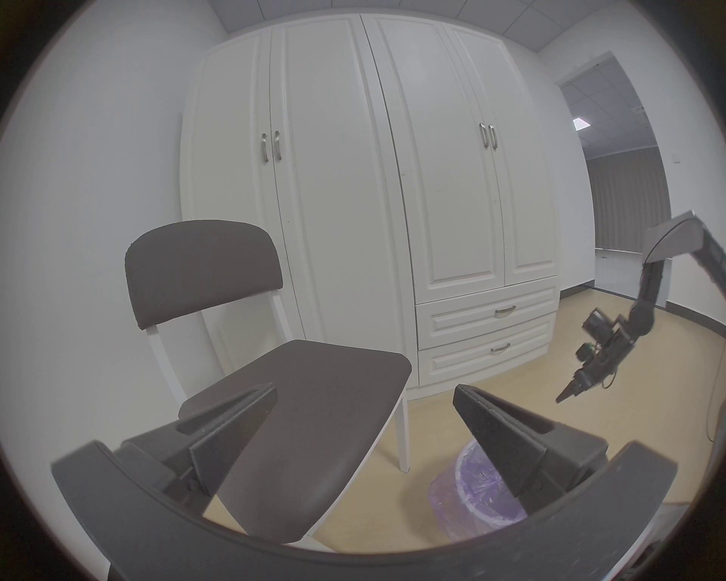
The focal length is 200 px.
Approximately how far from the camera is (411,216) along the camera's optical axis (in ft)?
1.994

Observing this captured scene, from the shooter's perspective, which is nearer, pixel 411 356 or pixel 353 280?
pixel 353 280

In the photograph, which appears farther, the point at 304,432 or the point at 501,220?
the point at 501,220

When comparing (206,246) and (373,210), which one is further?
(373,210)

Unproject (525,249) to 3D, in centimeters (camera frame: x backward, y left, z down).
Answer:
(-66.3, -68.0, -17.4)

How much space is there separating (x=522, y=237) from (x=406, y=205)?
0.520 m

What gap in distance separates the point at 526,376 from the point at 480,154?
0.992m

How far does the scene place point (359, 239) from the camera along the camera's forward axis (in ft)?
2.009

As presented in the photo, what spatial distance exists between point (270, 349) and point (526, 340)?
112.8cm

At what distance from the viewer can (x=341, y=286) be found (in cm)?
64.1

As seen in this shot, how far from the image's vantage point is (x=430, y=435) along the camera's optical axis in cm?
58.8

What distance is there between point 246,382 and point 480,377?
3.049 ft

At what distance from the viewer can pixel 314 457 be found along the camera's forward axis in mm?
185

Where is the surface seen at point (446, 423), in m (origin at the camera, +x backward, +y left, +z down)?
(-0.620, -0.318, 0.502)

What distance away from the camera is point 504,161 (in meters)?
0.578

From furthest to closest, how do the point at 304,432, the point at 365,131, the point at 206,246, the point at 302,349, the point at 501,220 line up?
the point at 501,220 > the point at 365,131 > the point at 302,349 > the point at 206,246 > the point at 304,432

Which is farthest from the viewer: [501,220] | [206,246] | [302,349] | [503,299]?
[503,299]

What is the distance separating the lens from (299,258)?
2.004 ft

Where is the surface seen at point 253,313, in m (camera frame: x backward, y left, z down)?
(-0.632, 0.381, 0.075)

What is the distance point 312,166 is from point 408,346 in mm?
705

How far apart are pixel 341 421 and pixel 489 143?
967mm

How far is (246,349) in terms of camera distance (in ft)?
2.153

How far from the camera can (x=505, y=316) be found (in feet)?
2.329
